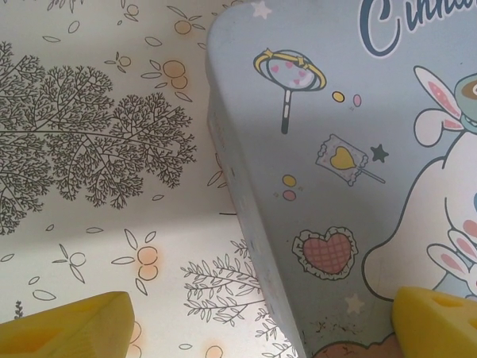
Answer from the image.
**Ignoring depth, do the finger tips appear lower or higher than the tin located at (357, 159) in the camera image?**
lower

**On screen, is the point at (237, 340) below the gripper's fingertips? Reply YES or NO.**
YES

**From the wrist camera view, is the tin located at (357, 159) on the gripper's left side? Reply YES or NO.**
NO

